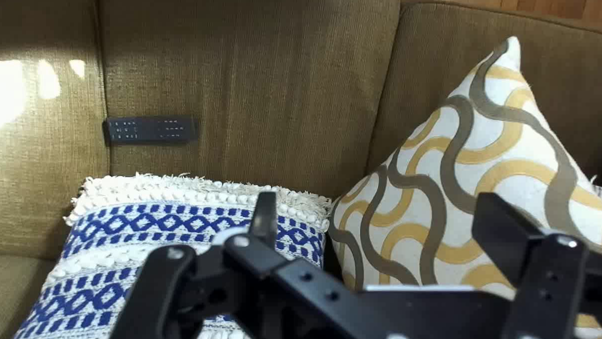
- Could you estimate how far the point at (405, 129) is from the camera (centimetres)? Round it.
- Maybe 73cm.
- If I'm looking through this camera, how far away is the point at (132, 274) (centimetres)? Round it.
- 51cm from the camera.
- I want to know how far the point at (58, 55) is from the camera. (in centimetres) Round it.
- Approximately 68cm.
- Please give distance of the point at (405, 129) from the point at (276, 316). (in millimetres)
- Just about 678mm.
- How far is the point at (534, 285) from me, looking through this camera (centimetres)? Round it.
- Roughly 9cm.
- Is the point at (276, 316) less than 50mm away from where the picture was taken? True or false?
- false
